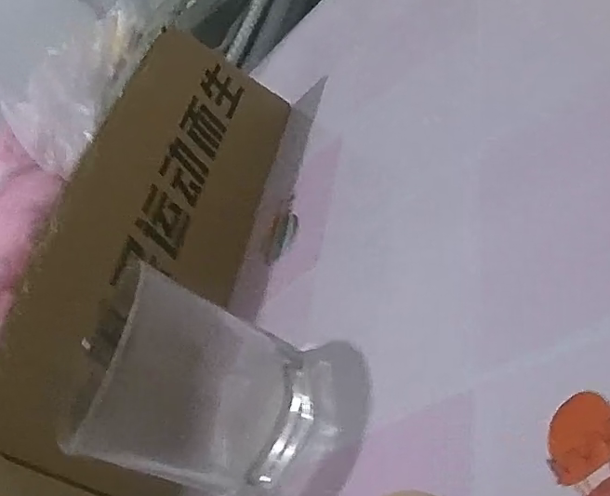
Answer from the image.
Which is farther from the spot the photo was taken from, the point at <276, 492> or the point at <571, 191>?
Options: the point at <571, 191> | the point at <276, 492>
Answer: the point at <276, 492>
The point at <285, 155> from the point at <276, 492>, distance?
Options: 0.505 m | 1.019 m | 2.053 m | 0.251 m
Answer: 0.251 m
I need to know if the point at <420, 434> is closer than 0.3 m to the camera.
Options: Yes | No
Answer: Yes
